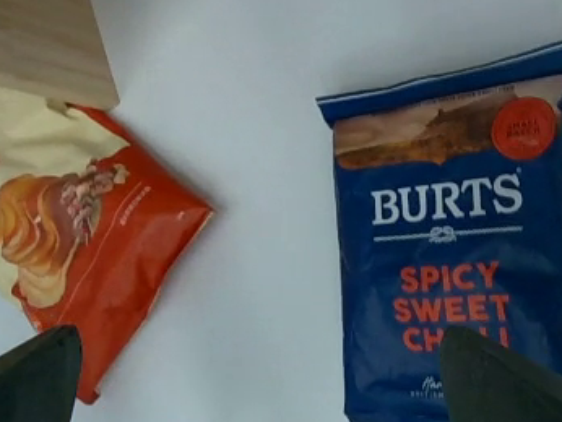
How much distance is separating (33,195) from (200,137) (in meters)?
0.133

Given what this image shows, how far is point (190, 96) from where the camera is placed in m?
0.453

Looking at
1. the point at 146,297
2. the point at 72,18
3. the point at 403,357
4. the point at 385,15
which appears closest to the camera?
the point at 403,357

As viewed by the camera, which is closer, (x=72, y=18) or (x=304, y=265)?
(x=304, y=265)

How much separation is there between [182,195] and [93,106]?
0.374ft

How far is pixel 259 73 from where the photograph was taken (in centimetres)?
42.3

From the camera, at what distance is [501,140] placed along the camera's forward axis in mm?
315

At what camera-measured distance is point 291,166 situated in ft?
1.334

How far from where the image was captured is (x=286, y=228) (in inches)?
15.99

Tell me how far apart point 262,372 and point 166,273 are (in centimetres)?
9.3

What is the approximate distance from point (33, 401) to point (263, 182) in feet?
1.009

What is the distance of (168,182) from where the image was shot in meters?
0.440

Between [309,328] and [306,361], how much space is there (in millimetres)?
21

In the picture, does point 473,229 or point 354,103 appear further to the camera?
point 354,103

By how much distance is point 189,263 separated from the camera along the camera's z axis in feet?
1.461

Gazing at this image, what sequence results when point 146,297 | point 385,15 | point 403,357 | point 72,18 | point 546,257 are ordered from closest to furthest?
point 546,257, point 403,357, point 385,15, point 146,297, point 72,18

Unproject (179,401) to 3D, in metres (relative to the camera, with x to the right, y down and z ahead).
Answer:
(-0.073, 0.136, 0.444)

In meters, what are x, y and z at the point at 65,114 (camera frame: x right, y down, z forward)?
(-0.168, -0.075, 0.497)

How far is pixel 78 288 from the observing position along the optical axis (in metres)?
0.451

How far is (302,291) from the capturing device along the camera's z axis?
0.397 meters

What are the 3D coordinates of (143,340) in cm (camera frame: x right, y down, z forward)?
(-10.2, 9.6, 46.4)

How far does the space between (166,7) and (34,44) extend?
0.097 m

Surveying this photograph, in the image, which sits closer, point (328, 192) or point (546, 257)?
point (546, 257)
